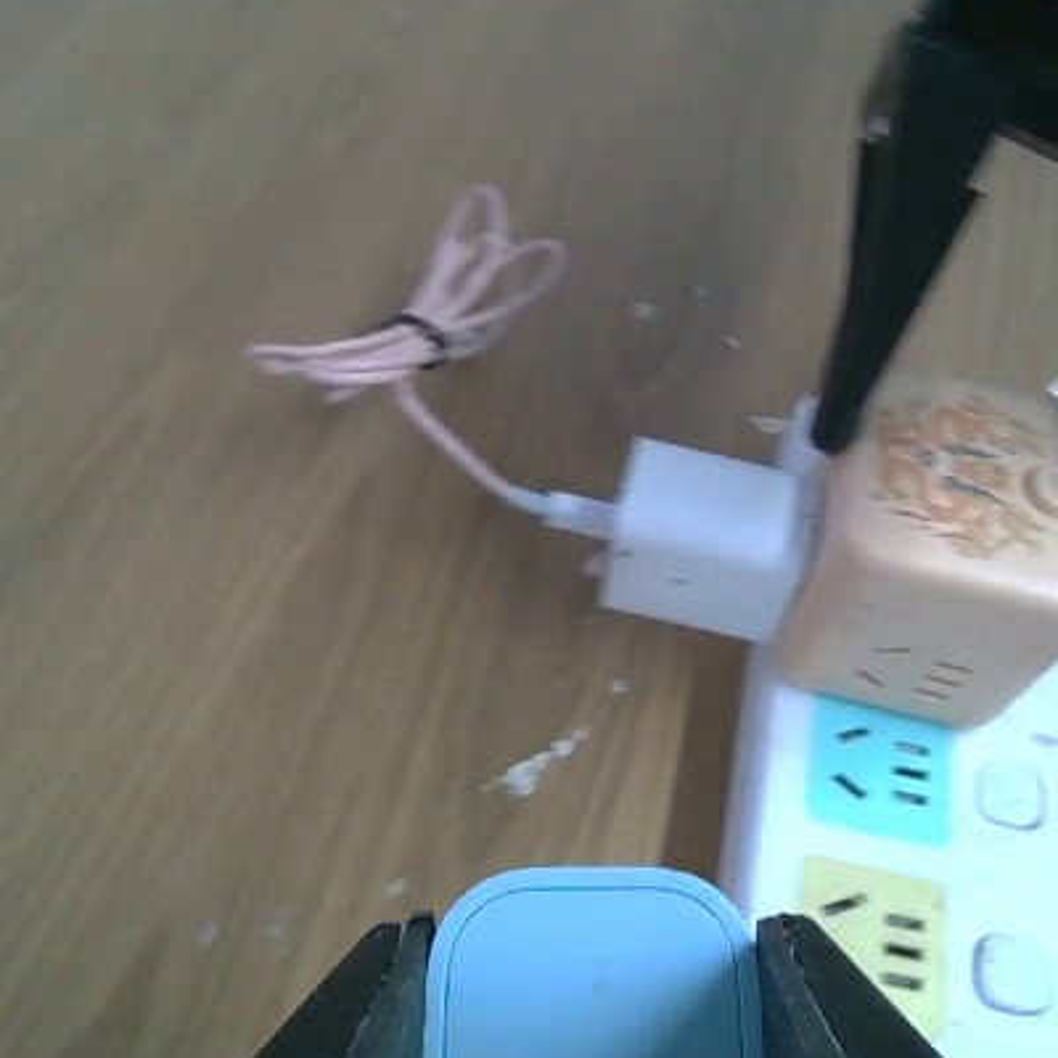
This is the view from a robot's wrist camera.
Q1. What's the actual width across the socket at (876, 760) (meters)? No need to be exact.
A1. Roughly 0.03 meters.

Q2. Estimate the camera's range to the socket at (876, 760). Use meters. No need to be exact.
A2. Somewhere near 0.24 meters.

